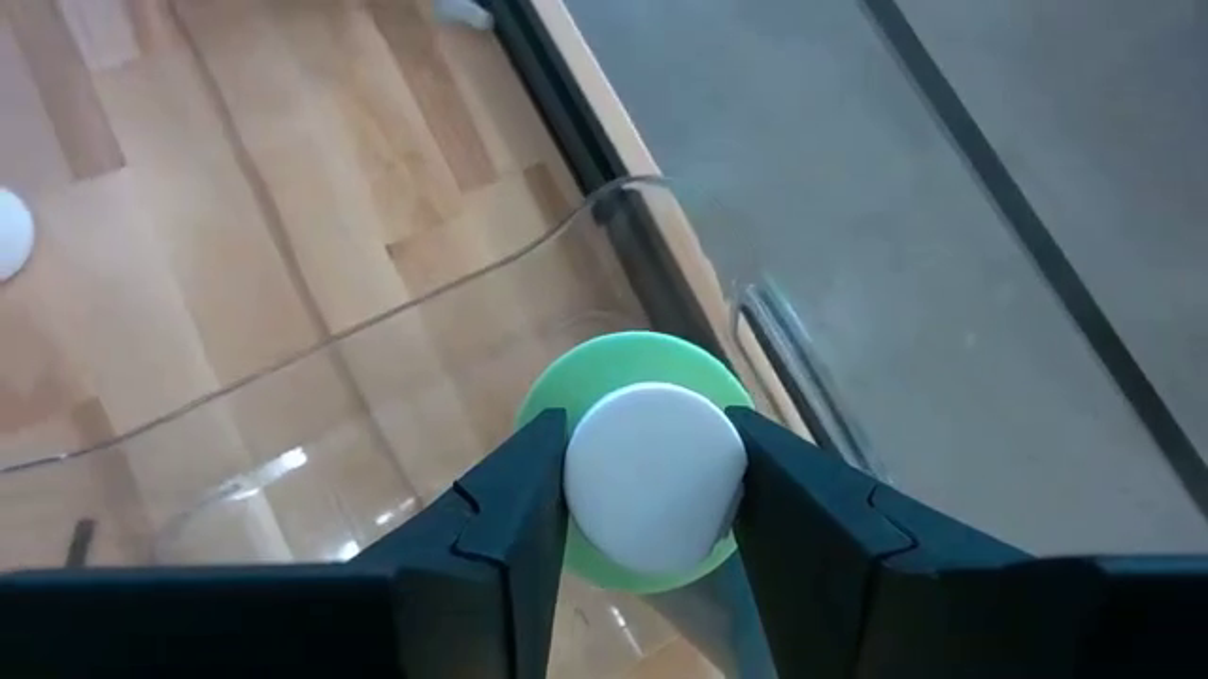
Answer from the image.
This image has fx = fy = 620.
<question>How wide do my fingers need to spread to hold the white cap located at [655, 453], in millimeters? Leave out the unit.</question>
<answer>26</answer>
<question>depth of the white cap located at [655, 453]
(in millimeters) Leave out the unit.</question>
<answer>89</answer>
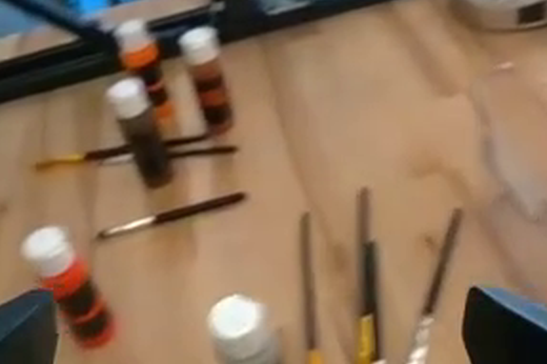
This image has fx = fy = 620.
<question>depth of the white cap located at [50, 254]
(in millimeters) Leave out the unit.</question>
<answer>393</answer>
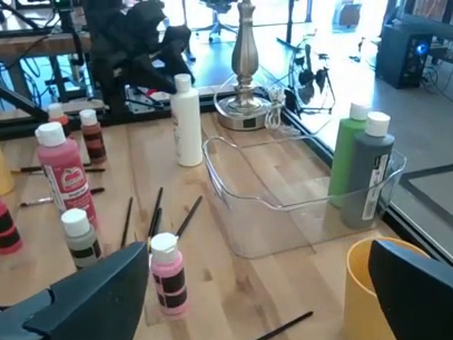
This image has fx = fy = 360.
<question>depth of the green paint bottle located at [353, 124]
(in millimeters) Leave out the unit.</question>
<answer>489</answer>
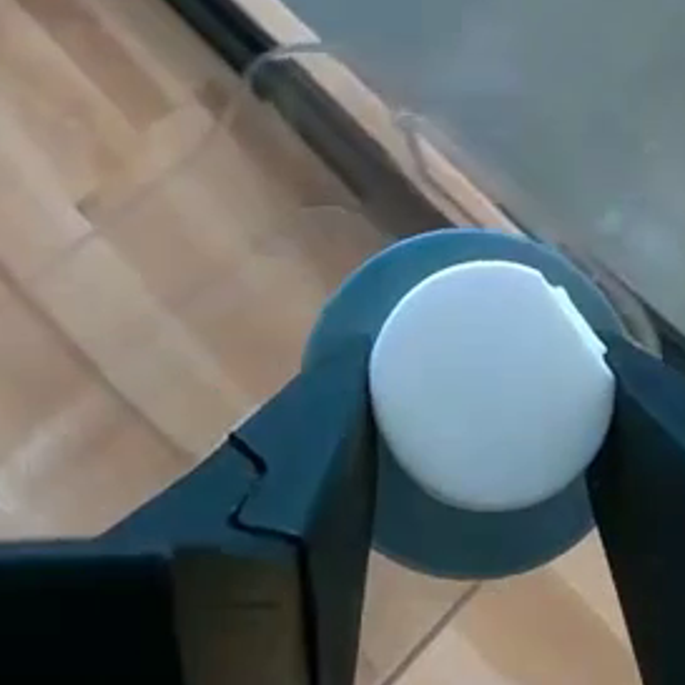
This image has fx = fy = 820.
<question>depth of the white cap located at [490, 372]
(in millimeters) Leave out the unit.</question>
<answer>89</answer>
